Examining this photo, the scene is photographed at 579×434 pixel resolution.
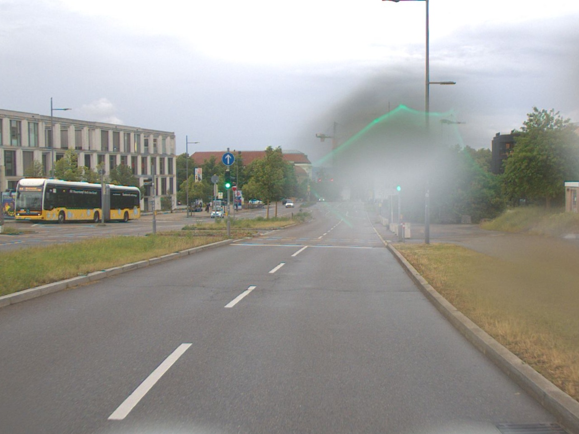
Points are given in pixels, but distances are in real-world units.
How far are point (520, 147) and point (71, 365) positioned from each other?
4384 centimetres

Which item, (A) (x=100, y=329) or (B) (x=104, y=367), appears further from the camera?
(A) (x=100, y=329)

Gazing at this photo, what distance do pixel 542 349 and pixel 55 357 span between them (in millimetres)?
4887

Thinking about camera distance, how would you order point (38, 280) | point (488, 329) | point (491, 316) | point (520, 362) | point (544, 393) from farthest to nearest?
point (38, 280) → point (491, 316) → point (488, 329) → point (520, 362) → point (544, 393)

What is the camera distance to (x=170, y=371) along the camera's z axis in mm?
6786

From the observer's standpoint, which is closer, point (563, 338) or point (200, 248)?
point (563, 338)

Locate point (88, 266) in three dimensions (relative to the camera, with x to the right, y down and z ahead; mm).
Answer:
(-4158, 972, 15395)

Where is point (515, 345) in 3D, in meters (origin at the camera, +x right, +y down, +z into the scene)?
(2.37, 1.29, 7.68)

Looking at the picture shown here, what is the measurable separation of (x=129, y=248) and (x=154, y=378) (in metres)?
15.0

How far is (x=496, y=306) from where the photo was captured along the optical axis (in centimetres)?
1060

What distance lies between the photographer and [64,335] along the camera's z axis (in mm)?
8527

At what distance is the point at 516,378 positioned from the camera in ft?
21.4

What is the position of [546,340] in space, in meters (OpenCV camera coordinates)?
(2.80, 1.29, 7.93)

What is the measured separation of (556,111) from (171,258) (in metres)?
34.8

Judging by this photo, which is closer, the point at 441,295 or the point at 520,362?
the point at 520,362

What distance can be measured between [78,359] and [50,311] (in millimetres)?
3417

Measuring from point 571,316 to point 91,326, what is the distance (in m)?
6.02

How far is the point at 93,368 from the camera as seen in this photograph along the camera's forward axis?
6.91m

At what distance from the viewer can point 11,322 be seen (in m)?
9.52

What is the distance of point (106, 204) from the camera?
220ft

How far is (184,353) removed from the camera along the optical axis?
302 inches

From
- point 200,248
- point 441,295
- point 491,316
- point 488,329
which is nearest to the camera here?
point 488,329

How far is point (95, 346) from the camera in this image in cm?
795
